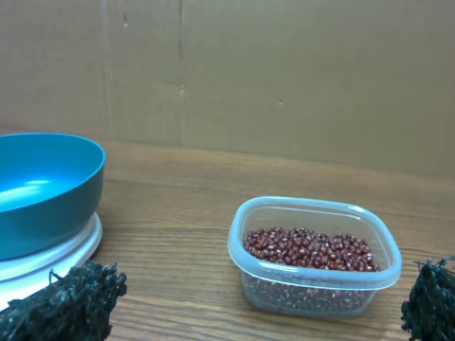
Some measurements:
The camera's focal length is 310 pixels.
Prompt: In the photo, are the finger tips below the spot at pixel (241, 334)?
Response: No

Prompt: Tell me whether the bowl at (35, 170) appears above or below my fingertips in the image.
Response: Above

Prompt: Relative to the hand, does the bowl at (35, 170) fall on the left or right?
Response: Left

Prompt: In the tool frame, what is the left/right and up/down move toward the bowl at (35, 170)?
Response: Left 0.277 meters, down 0.082 meters

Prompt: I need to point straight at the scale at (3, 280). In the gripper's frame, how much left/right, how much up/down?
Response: Left 0.229 meters, down 0.127 meters

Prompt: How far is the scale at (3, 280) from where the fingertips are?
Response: 0.290 meters

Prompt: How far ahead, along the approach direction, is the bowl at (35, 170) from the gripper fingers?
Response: 0.255 meters

